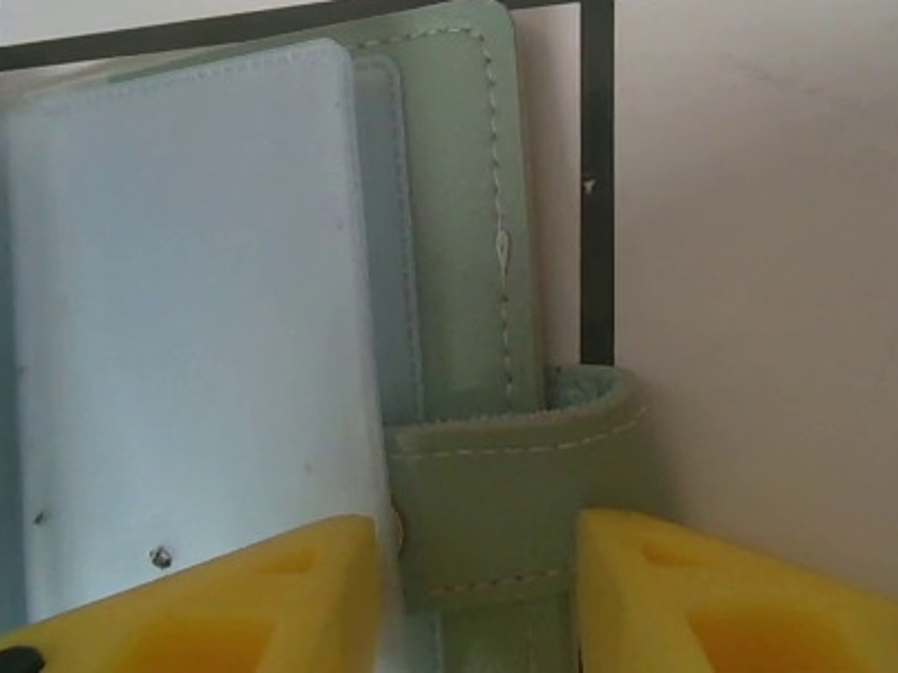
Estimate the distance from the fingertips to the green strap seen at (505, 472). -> 1.0 centimeters
